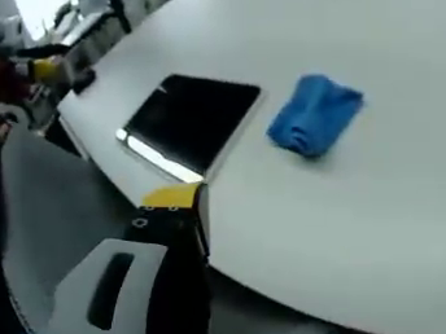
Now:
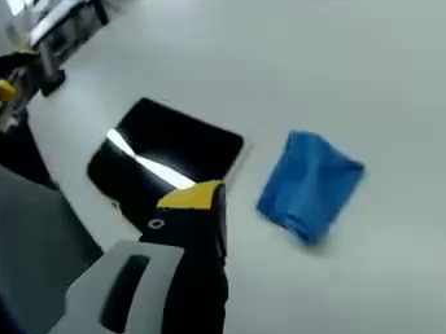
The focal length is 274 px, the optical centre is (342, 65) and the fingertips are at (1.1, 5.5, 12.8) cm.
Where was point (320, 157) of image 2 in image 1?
[324, 91]
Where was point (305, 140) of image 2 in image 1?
[312, 80]
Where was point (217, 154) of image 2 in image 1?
[236, 105]
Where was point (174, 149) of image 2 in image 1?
[199, 106]
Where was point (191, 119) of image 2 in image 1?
[214, 82]
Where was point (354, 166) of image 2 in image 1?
[354, 94]
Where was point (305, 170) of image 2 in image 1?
[310, 98]
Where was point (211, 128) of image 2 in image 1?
[232, 85]
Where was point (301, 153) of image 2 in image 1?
[308, 90]
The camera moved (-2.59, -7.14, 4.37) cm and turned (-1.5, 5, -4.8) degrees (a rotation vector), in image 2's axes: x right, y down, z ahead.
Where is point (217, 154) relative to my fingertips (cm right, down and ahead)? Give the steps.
Same point in image 1: (236, 105)
Lens distortion: too large to triangulate
Depth by eye ≈ 26.4 cm
Right of the camera ≈ -13.6 cm
Down from the camera ≈ 9.7 cm
From the fingertips = (right, down, depth) − fingertips = (-13.6, 9.7, 26.4) − (1.1, 5.5, 12.8) = (-14.7, 4.2, 13.6) cm
Between the fingers? no
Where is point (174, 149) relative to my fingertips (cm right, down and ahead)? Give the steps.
Same point in image 1: (199, 106)
Lens distortion: too large to triangulate
Depth by eye ≈ 26.8 cm
Right of the camera ≈ -19.8 cm
Down from the camera ≈ 10.0 cm
From the fingertips = (right, down, depth) − fingertips = (-19.8, 10.0, 26.8) − (1.1, 5.5, 12.8) = (-20.9, 4.5, 14.0) cm
Between the fingers? no
